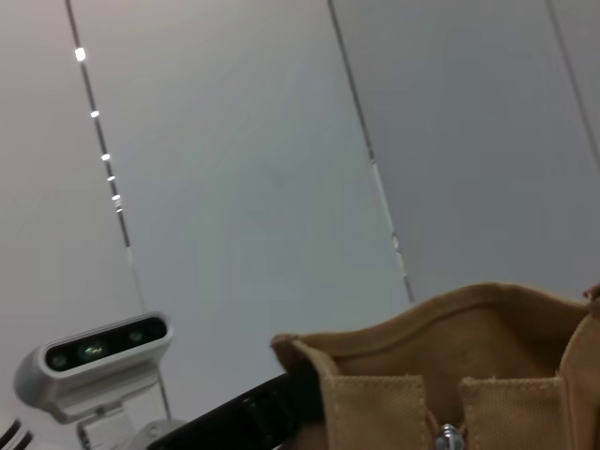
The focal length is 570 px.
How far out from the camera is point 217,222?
2.704 ft

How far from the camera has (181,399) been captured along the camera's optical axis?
0.773 meters

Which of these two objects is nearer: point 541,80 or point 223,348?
point 541,80

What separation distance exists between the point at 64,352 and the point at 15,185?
1.484 ft

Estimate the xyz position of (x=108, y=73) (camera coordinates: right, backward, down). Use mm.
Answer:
(-276, -799, -213)

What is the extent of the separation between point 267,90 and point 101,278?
37.4cm

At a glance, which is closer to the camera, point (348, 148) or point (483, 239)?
point (483, 239)

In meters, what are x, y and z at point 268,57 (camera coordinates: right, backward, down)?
(-0.059, -0.892, -0.264)

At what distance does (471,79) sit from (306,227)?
0.322m

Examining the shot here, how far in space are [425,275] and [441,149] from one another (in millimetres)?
203

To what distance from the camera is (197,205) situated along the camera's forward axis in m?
0.817

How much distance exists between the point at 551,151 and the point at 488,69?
12.6cm

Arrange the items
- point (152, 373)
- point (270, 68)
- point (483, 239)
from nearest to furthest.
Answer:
point (152, 373)
point (483, 239)
point (270, 68)

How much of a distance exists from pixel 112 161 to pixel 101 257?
132 mm

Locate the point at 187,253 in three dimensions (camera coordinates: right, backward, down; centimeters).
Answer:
(-16.8, -80.2, 3.8)

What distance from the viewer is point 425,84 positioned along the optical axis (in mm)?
781

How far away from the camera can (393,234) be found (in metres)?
0.916

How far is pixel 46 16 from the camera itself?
77.9 cm

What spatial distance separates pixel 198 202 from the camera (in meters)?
0.819

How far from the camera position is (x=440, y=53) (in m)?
0.743

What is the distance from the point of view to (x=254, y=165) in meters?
0.858

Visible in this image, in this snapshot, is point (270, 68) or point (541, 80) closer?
point (541, 80)

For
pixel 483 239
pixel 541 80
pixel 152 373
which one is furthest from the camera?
pixel 483 239
